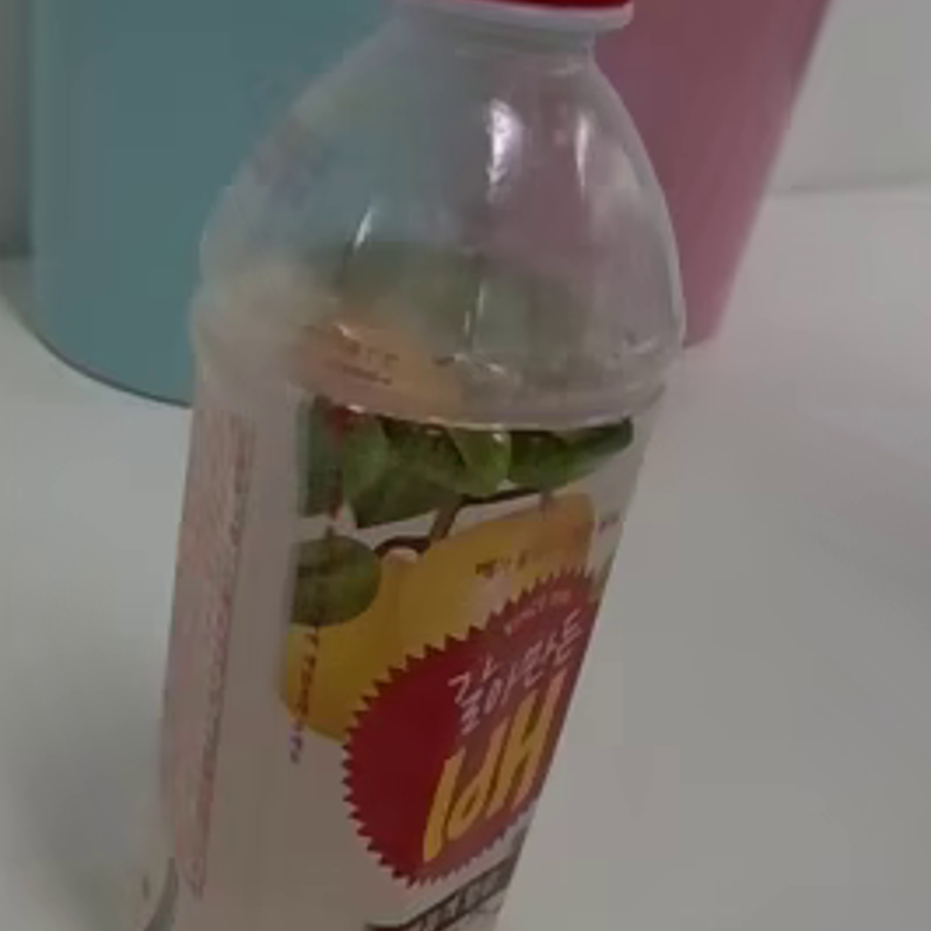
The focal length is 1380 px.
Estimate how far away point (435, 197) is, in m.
0.165
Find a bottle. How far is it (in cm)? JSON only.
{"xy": [428, 365], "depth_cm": 16.8}
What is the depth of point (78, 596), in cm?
37.9
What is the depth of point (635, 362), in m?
0.175
